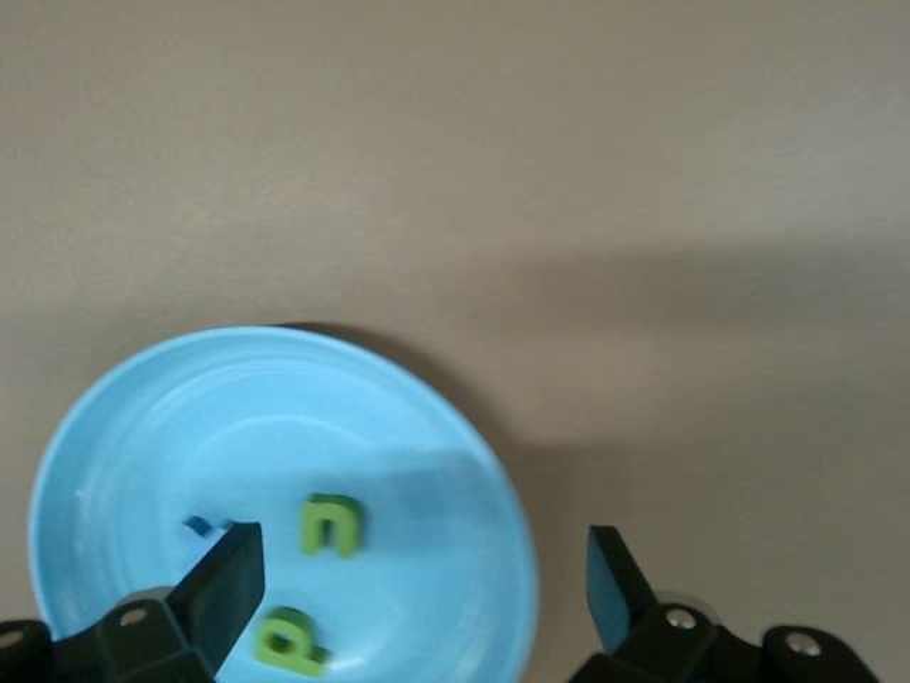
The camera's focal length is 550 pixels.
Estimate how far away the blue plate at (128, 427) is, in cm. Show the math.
True size ≈ 19.0 cm
Opposite edges: (31, 505), (518, 505)
Size in pixels = 518 - 31 = 487 px
Depth = focal length · true size / size in pixels = 550 · 19.0 / 487 = 21.5 cm
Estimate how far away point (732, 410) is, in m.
0.210
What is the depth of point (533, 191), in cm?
20.4
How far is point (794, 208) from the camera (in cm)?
19.7
